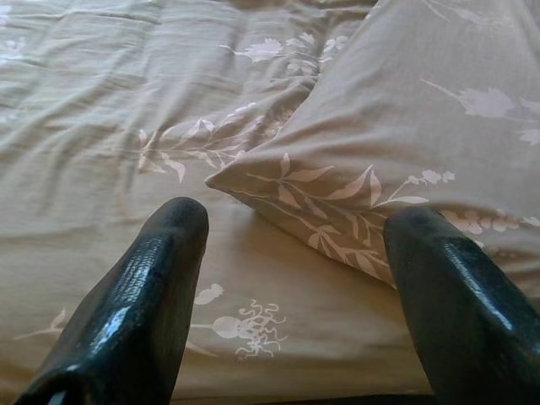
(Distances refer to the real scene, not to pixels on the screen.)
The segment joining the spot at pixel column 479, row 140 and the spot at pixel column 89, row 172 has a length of 44.2cm.
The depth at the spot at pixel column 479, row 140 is 34.7cm.
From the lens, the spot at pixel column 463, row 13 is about 46.1cm away.
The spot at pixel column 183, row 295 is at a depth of 7.6cm.
